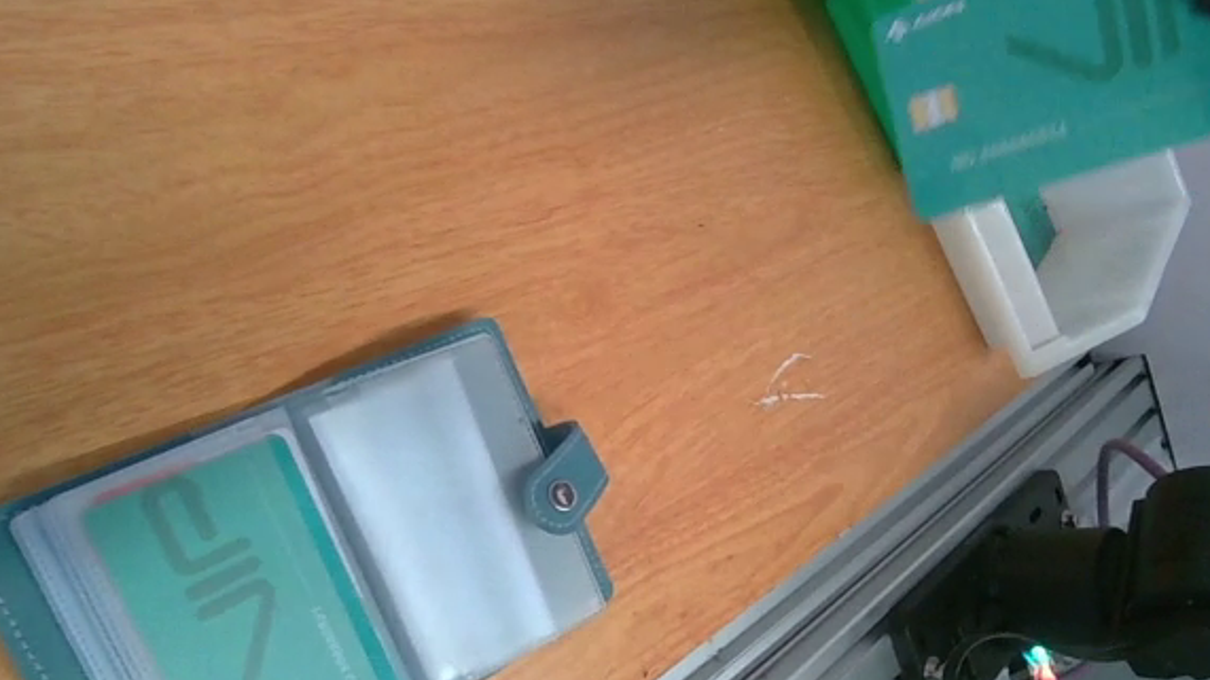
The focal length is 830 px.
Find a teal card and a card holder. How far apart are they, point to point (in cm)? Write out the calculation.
Teal card: pixel (219, 551), depth ≈ 21.0 cm
Card holder: pixel (312, 566), depth ≈ 22.5 cm
Gap in the image plane ≈ 2.0 cm
Depth gap = 22.5 - 21.0 = 1.5 cm
Distance = √(gap in the image plane² + depth gap²) = √(2.0² + 1.5²) = 2.5 cm
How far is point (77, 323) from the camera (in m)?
0.209
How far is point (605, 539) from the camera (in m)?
0.304
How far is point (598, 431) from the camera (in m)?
0.308
